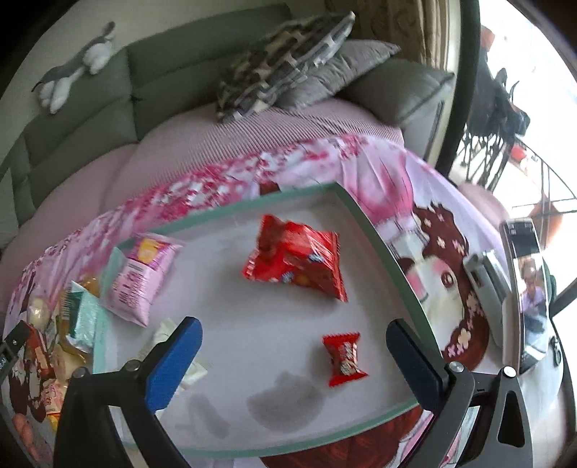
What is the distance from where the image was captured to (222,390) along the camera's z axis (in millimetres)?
148

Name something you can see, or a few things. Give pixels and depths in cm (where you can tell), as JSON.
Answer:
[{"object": "phone", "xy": [526, 288]}, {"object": "small red candy", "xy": [344, 358], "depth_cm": 14.3}, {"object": "pink packet", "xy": [142, 275], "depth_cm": 18.1}, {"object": "grey case", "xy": [486, 288]}, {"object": "big red packet", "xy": [299, 260], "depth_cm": 16.8}]

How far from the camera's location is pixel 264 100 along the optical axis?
0.438 m

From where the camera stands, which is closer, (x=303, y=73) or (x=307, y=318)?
(x=307, y=318)

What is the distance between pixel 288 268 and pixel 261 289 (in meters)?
0.044

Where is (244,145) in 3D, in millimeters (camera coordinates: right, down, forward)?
(-93, -212, 387)

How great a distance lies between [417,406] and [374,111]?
0.616m

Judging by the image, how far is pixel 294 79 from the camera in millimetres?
398

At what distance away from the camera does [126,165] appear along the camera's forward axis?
44.3 centimetres

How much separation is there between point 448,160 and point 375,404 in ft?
3.837

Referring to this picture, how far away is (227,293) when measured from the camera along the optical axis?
0.658ft

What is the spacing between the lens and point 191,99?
64.4 centimetres

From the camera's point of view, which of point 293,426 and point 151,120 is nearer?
point 293,426

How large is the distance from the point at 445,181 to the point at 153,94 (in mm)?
1016

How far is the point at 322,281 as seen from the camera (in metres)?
0.179

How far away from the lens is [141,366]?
2.36 inches

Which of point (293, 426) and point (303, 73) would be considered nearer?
point (293, 426)

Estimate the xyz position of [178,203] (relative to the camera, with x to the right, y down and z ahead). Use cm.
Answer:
(-16.8, -7.5, 29.1)
